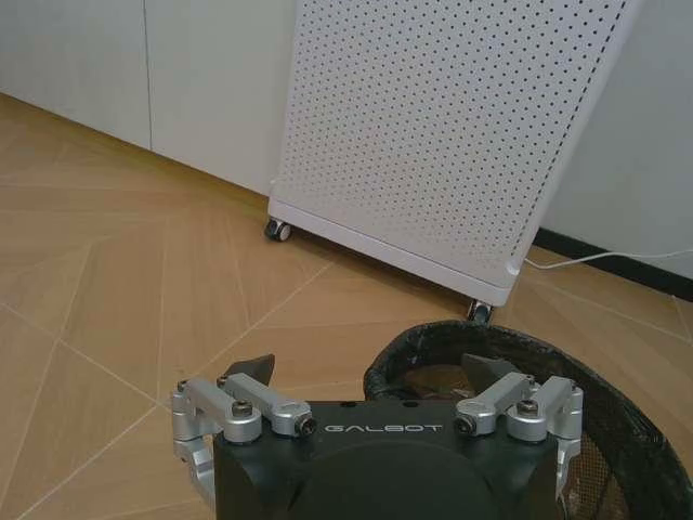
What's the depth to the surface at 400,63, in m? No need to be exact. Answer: 0.75
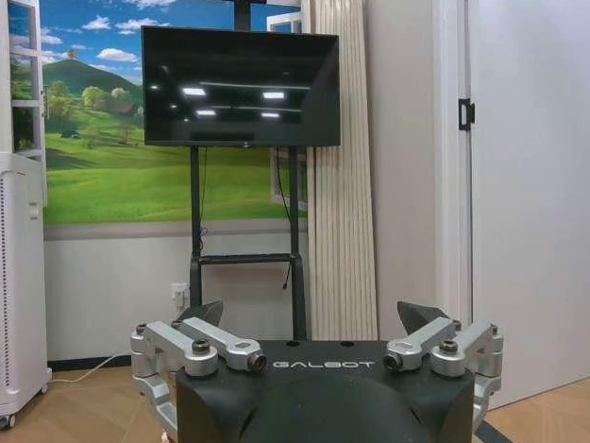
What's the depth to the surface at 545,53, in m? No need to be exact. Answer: 1.59
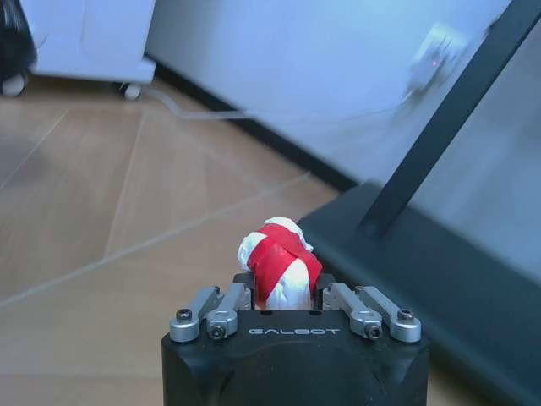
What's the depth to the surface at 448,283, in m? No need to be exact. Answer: 0.52
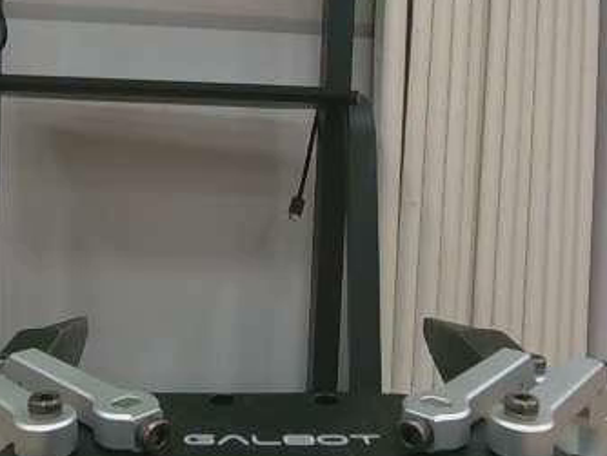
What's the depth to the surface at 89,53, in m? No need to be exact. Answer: 1.11
